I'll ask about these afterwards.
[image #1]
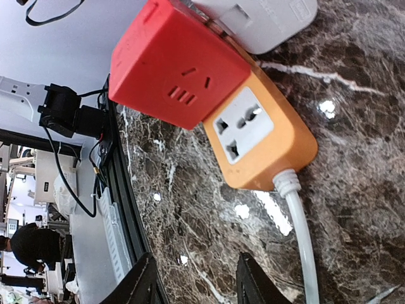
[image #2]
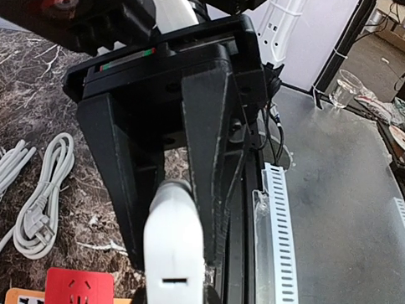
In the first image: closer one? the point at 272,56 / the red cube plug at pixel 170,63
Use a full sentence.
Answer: Checking the point at 272,56 against the red cube plug at pixel 170,63, the one with less depth is the red cube plug at pixel 170,63.
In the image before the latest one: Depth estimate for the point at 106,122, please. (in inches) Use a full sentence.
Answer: The distance from the camera to the point at 106,122 is 16.6 inches.
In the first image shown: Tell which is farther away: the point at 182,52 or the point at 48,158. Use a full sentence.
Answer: Of the point at 182,52 and the point at 48,158, the one farther from the camera is the point at 48,158.
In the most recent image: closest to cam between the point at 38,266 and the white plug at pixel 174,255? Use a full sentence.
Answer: Of the point at 38,266 and the white plug at pixel 174,255, the shallower in depth is the white plug at pixel 174,255.
